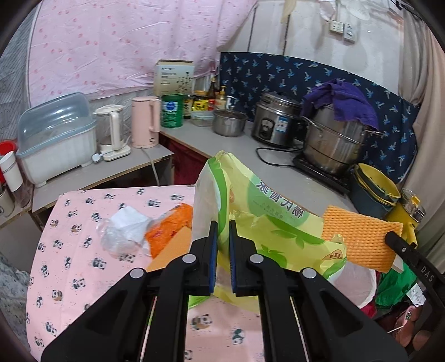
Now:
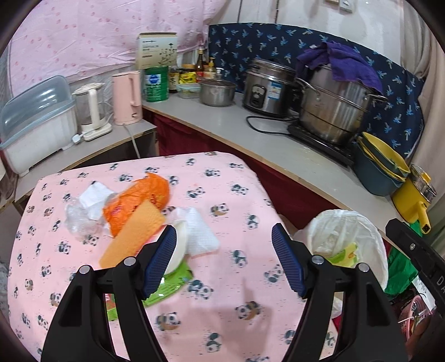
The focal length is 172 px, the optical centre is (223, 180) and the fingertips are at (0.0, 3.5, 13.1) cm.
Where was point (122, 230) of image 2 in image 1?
[163, 250]
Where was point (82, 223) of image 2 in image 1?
[123, 243]
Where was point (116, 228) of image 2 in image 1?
[157, 249]
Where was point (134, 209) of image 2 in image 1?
[173, 234]
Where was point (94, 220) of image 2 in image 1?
[133, 241]
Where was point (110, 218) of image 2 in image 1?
[151, 240]
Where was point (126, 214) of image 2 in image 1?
[165, 238]
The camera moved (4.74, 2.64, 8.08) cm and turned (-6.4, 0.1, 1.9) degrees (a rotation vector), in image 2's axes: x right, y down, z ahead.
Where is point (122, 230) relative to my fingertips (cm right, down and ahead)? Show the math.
Match in image 1: (163, 250)
Lens distortion: too large to triangulate
Estimated depth ~ 22.1 cm
Right of the camera ~ -15.3 cm
Down from the camera ~ 7.5 cm
Offset = (right, down, depth) - fingertips = (-15.3, 7.5, 22.1) - (0.0, 3.5, 13.1) = (-15.3, 4.0, 9.0) cm
If I closed now, would that point be between the fingertips? no
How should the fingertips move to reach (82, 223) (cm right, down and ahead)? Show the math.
Match in image 1: (123, 243)
Lens distortion: too large to triangulate
Estimated depth ~ 21.7 cm
Right of the camera ~ -24.6 cm
Down from the camera ~ 7.5 cm
Offset = (right, down, depth) - fingertips = (-24.6, 7.5, 21.7) - (0.0, 3.5, 13.1) = (-24.6, 4.0, 8.6) cm
If I closed now, would that point be between the fingertips? no
